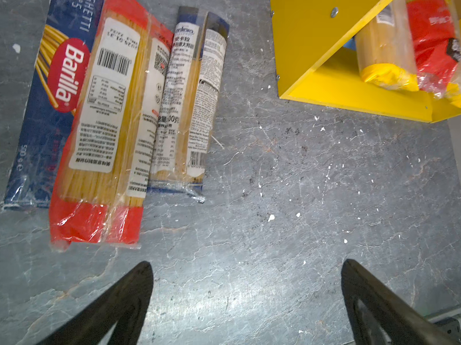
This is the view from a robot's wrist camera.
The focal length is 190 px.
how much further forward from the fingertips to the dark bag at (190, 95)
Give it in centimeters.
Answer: around 20.7 centimeters
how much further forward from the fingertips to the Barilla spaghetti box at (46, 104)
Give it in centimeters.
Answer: around 14.1 centimeters
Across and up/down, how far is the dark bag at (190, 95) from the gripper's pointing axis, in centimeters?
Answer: left 7.3 centimeters / up 4.8 centimeters
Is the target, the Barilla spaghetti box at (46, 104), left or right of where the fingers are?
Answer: left
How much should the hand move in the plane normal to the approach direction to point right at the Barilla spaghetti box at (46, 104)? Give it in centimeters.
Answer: left 20.1 centimeters / up 5.0 centimeters
